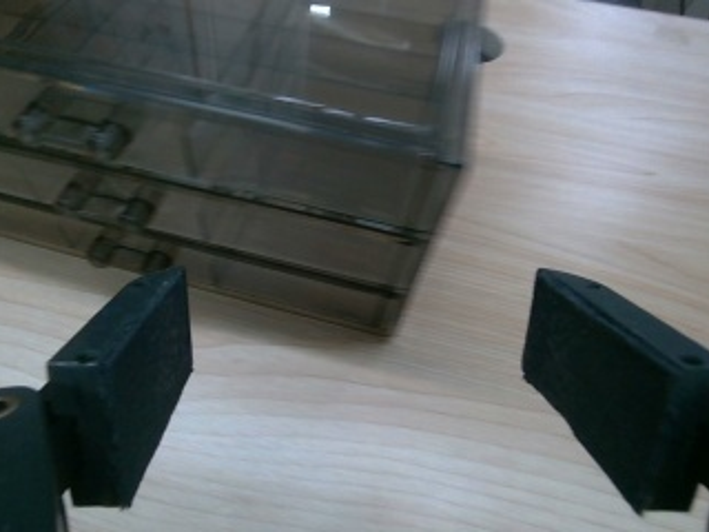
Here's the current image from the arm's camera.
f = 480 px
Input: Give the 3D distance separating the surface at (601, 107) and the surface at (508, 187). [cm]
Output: Approximately 10.3 centimetres.
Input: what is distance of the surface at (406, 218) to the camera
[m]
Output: 0.149 metres.
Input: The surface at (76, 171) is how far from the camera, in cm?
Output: 16.4 centimetres from the camera.
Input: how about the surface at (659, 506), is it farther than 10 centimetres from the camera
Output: no
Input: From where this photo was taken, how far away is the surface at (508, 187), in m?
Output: Its depth is about 0.269 metres.
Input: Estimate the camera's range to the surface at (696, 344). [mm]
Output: Close to 71 millimetres.
